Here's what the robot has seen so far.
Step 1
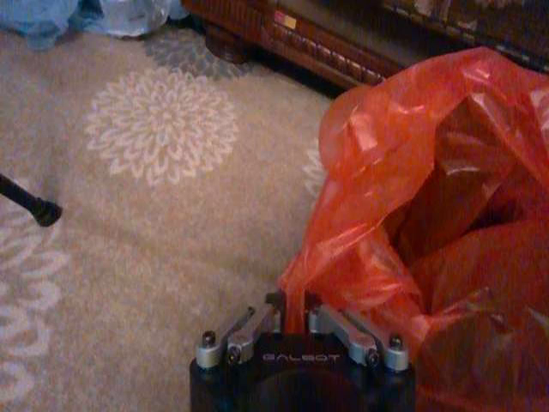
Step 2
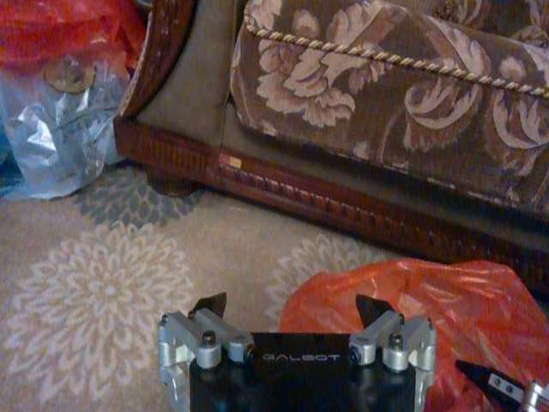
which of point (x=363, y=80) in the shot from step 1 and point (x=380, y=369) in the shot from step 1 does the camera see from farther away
point (x=363, y=80) in the shot from step 1
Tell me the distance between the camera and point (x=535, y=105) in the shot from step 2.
approximately 519 millimeters
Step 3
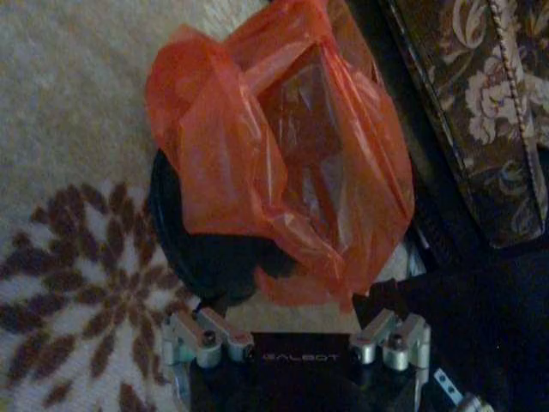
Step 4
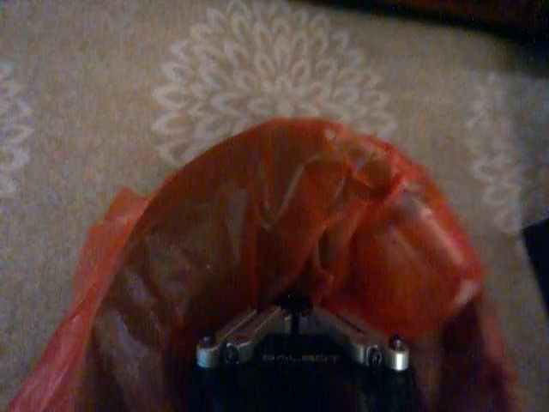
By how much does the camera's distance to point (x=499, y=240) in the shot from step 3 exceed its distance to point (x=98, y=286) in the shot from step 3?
approximately 709 millimeters
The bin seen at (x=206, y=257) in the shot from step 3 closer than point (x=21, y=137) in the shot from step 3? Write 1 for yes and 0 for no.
0
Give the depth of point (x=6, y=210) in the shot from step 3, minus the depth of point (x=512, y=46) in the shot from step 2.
-291 millimeters
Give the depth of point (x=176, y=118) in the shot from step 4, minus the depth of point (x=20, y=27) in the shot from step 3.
163 millimeters
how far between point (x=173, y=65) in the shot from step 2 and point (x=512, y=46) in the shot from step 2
approximately 693 millimeters
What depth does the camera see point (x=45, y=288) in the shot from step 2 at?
approximately 553 millimeters
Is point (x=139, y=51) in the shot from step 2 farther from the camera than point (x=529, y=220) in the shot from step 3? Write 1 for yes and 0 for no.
0
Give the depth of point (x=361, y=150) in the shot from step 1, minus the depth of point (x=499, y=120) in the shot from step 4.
-432 millimeters
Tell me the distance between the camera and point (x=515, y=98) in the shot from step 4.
approximately 650 millimeters
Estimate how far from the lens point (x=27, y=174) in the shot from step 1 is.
approximately 483 millimeters
